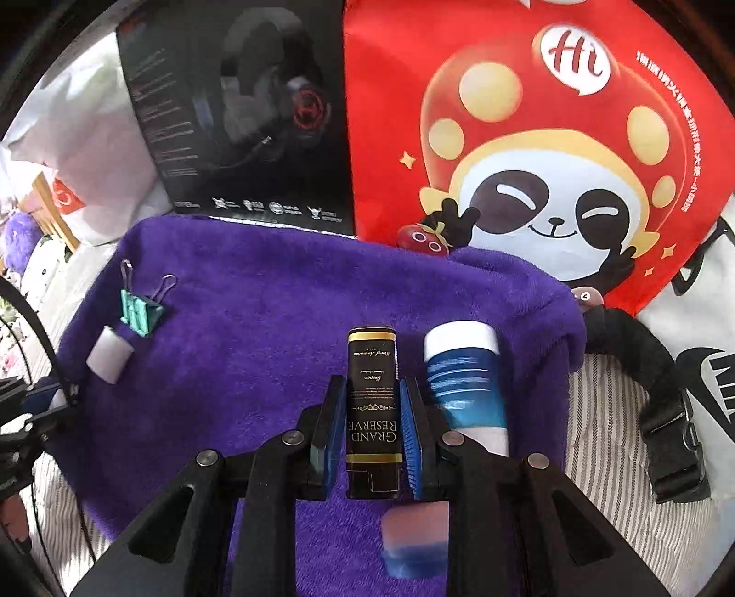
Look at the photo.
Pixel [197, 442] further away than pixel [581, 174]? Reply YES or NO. YES
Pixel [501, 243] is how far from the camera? 14.0 centimetres
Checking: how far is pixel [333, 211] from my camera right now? 19.1 centimetres
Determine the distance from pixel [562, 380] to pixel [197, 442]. 19.0 centimetres
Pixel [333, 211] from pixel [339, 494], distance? 17.6 centimetres
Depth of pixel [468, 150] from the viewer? 11.0 centimetres
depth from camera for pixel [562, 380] 10.9 centimetres
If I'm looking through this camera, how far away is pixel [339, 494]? 11.1 centimetres
